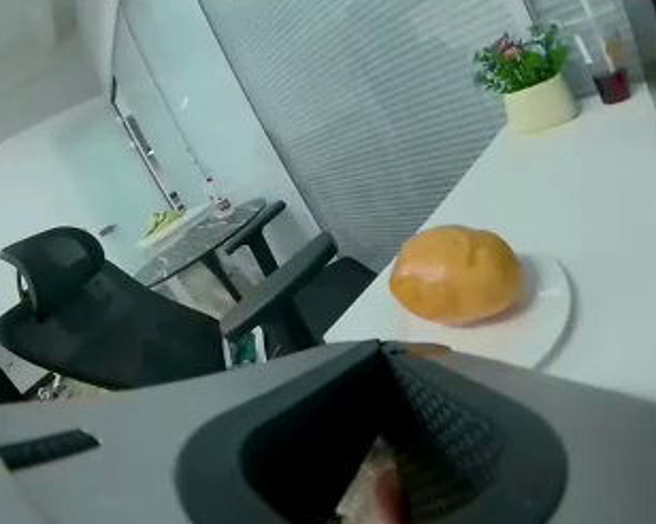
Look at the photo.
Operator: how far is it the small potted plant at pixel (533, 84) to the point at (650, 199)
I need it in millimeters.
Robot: Roughly 328 millimeters.
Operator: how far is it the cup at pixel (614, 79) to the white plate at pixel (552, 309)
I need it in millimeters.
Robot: Roughly 445 millimeters.
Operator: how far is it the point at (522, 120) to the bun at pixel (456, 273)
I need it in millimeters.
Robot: Roughly 420 millimeters.
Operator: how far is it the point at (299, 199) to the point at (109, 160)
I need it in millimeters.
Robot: Roughly 3357 millimeters.
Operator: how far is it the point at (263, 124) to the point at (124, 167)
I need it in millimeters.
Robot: Roughly 3241 millimeters.
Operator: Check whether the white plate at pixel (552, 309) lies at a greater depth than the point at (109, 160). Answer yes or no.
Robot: No
